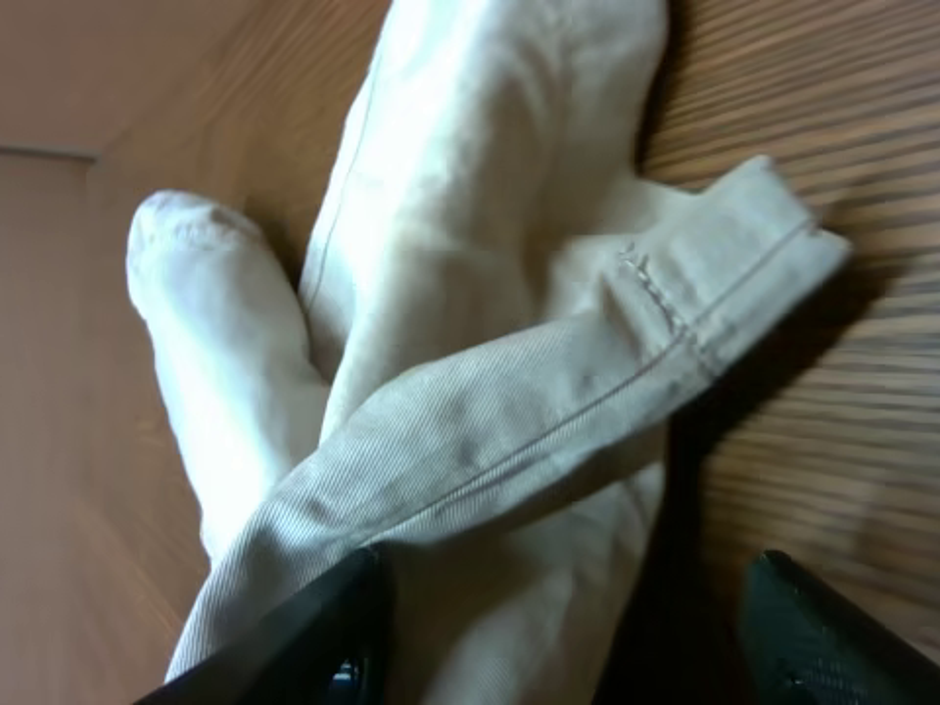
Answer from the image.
### Can you tell me how I should move the hand, sideways, vertically and forward or back, to get to the cloth seen at (539,292)?
A: 0.7 centimetres left / 2.0 centimetres down / 7.3 centimetres forward
B: 0.7 centimetres left / 2.0 centimetres up / 7.3 centimetres forward
B

